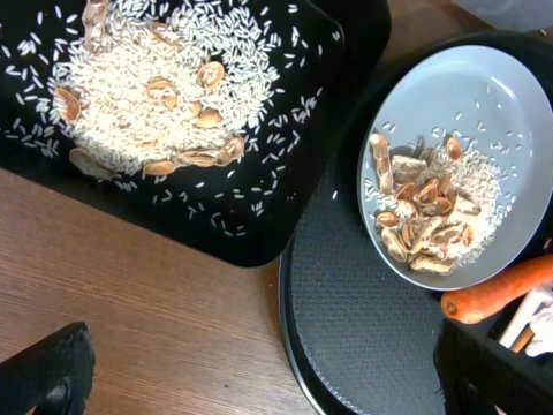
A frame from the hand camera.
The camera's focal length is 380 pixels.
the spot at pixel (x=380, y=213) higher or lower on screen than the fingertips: Higher.
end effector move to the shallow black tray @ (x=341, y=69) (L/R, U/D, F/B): Right: 2.1 inches, then up: 1.7 inches, then forward: 8.3 inches.
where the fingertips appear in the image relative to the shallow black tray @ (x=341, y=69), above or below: Below.
